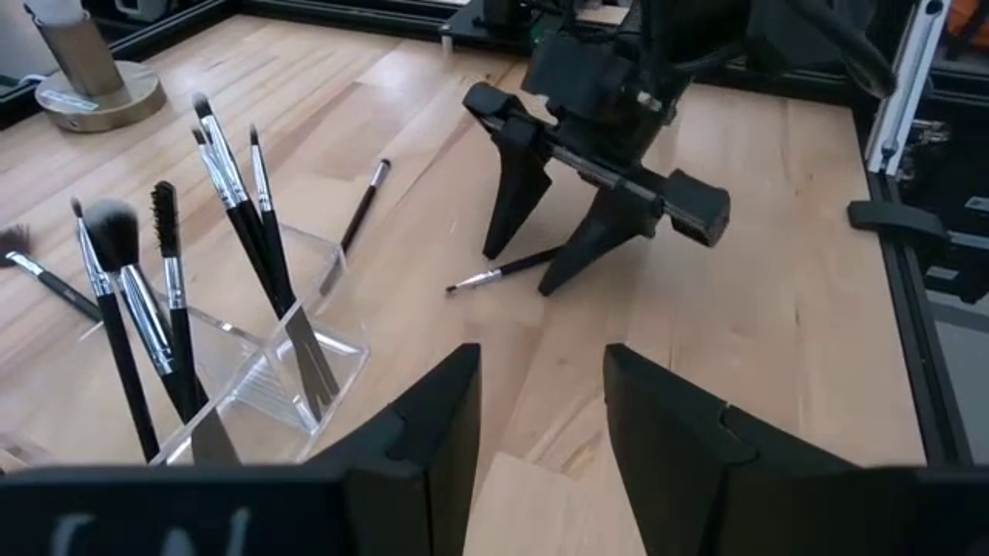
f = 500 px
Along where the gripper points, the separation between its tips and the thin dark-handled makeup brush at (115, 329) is 8.0 cm.
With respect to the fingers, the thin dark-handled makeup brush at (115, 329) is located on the left.
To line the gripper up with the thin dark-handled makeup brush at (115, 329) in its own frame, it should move 16.2 cm to the left and 2.9 cm down.
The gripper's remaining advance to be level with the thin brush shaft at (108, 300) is 8.2 cm.
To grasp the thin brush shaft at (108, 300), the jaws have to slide left.
